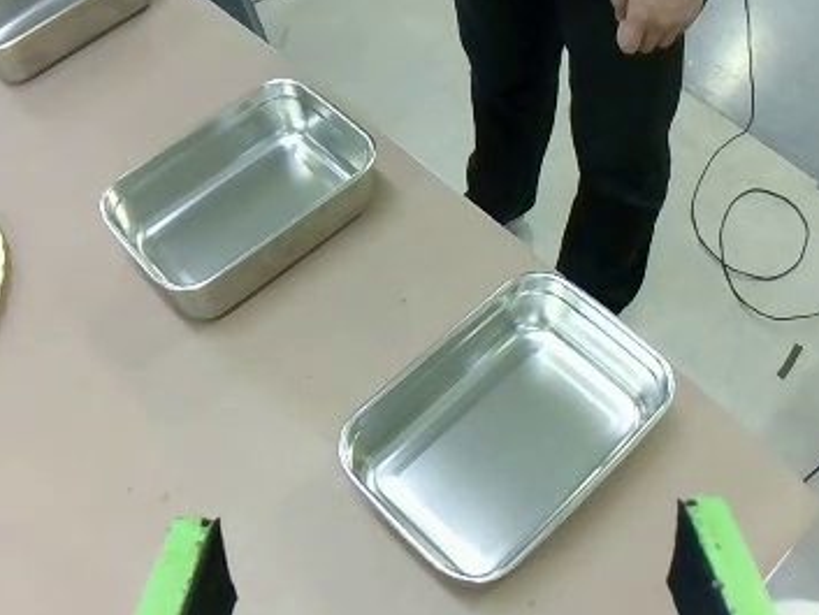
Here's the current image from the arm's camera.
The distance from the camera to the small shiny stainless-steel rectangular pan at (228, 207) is 63.8 centimeters.
